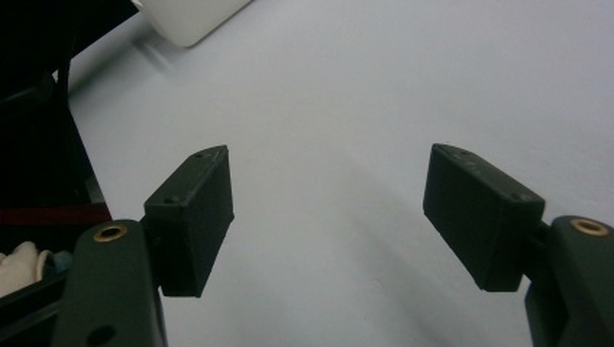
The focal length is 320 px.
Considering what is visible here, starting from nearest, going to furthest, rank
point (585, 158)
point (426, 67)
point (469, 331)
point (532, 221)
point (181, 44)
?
point (532, 221) → point (469, 331) → point (585, 158) → point (426, 67) → point (181, 44)

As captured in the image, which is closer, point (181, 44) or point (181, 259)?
point (181, 259)

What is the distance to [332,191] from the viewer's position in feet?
0.610

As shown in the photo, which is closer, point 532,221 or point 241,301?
point 532,221

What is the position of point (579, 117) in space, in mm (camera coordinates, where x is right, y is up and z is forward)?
(140, 28, 160)

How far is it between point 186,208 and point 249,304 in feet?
0.363

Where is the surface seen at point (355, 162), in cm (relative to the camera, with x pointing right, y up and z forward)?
(3.0, 0.6, 19.2)

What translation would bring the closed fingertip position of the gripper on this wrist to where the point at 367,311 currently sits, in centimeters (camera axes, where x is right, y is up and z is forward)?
(1.9, -5.6, 2.9)

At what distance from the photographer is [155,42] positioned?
408 mm

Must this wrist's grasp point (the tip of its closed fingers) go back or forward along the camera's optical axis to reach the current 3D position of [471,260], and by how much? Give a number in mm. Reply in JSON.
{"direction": "back", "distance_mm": 29}

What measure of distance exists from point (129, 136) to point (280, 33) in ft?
0.584

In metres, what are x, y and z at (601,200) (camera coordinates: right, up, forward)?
(0.128, -0.012, 0.135)

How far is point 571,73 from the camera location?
0.176 metres

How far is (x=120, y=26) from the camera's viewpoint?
49.7 cm

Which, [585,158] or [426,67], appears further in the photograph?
[426,67]

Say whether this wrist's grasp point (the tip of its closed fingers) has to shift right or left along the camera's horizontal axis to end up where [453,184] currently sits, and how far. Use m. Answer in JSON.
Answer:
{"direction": "right", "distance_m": 0.034}

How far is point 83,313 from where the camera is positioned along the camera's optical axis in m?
0.050

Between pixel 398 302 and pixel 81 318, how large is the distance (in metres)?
0.123

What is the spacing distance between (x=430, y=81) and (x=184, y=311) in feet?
0.680

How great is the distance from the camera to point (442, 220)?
0.098 meters

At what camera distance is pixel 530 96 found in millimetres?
177

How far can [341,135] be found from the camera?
20.9cm

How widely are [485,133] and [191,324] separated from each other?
0.191 metres

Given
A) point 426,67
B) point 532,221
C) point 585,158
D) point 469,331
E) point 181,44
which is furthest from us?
point 181,44

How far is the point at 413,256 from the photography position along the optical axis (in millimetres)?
149

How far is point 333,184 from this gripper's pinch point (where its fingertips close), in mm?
76
